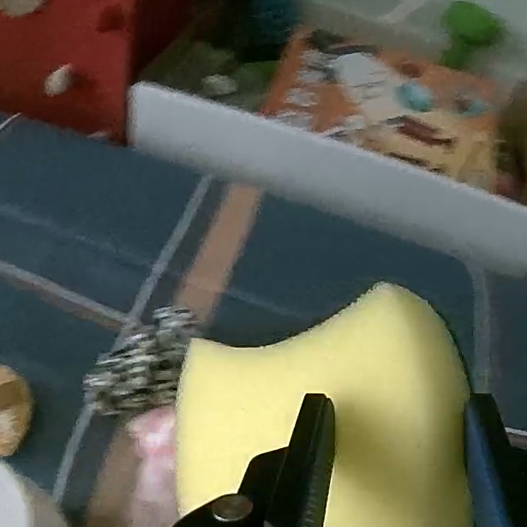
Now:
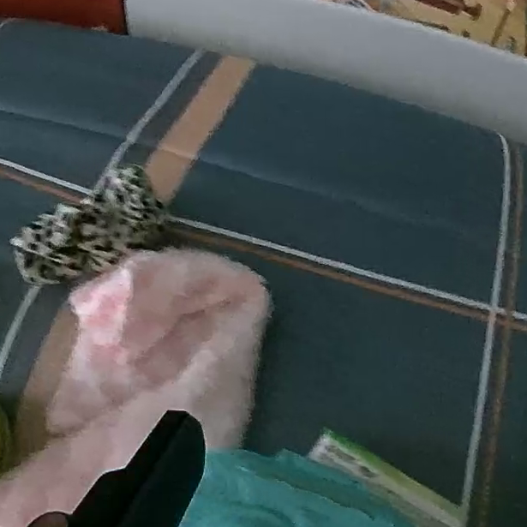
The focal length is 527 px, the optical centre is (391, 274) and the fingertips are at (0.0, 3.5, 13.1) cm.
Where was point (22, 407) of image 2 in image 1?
[90, 521]
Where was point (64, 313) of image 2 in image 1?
[121, 438]
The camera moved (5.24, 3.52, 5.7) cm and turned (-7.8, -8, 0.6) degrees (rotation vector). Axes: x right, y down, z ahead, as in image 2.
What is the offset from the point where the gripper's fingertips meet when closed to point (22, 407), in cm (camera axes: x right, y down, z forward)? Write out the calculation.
Same point in image 1: (90, 521)
Lens distortion: too large to triangulate
Depth ≈ 20.1 cm
Right of the camera ≈ -17.7 cm
Down from the camera ≈ 6.3 cm
From the fingertips = (right, down, depth) - fingertips = (-17.7, 6.3, 20.1) - (0.0, 3.5, 13.1) = (-17.7, 2.8, 7.0) cm
Would the fingertips close on that exact spot? no
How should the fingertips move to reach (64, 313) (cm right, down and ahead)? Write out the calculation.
Same point in image 1: (121, 438)
Lens distortion: too large to triangulate
Depth ≈ 22.9 cm
Right of the camera ≈ -16.5 cm
Down from the camera ≈ 1.9 cm
From the fingertips = (right, down, depth) - fingertips = (-16.5, 1.9, 22.9) - (0.0, 3.5, 13.1) = (-16.5, -1.6, 9.8) cm
Would the fingertips close on that exact spot? no
